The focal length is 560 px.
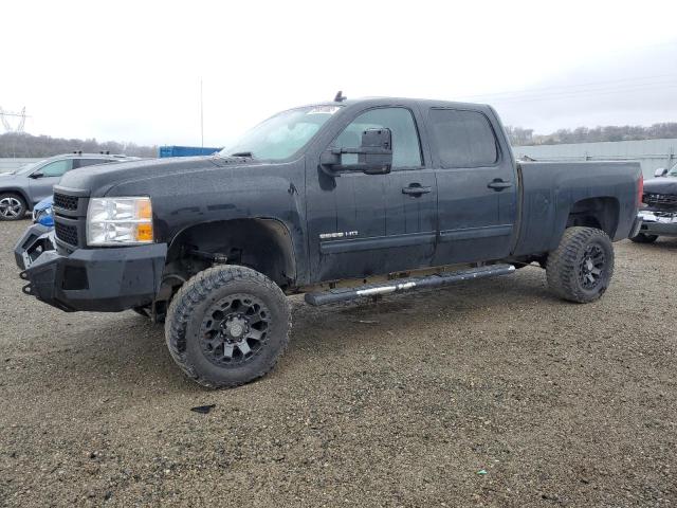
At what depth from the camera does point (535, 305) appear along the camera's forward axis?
19.1ft

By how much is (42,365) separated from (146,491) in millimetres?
2028

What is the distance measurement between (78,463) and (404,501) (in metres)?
1.62

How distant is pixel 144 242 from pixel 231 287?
60cm

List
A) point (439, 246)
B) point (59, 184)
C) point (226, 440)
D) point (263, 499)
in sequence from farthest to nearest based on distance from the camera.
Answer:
point (439, 246)
point (59, 184)
point (226, 440)
point (263, 499)

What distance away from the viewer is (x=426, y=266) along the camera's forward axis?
15.6 ft

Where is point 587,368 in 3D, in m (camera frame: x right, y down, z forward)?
(1.81, 0.83, 4.08)

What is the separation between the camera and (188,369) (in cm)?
356

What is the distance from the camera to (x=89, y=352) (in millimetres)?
4414

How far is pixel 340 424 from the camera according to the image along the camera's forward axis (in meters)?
3.21

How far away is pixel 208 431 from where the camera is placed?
313 centimetres

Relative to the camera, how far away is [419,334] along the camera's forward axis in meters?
4.83

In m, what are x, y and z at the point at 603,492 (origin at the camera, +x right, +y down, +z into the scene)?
(1.22, 1.10, 2.59)

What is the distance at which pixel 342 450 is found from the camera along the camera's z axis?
2938mm

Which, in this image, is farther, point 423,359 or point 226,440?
point 423,359

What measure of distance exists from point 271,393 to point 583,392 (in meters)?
2.04

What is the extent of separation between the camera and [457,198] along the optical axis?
187 inches

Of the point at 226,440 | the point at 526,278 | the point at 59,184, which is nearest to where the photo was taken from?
the point at 226,440

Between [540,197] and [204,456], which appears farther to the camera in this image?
[540,197]

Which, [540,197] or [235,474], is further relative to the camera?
[540,197]

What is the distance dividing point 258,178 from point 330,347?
1.53 meters

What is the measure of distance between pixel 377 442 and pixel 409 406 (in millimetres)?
481

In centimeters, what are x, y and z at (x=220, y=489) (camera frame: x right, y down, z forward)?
(-55, 109, 260)
